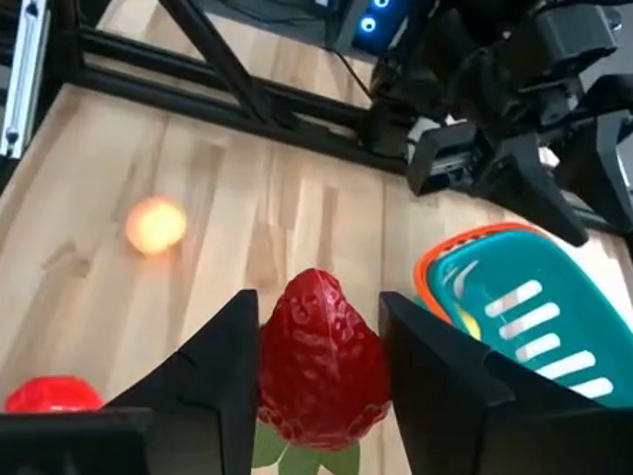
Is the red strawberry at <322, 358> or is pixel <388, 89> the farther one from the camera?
pixel <388, 89>
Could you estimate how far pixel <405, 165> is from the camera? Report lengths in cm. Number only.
56.3
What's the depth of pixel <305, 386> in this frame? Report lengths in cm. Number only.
9.3
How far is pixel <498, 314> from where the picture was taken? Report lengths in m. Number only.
0.507
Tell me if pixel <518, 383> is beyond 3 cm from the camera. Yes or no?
Yes.
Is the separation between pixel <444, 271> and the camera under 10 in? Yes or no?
No.
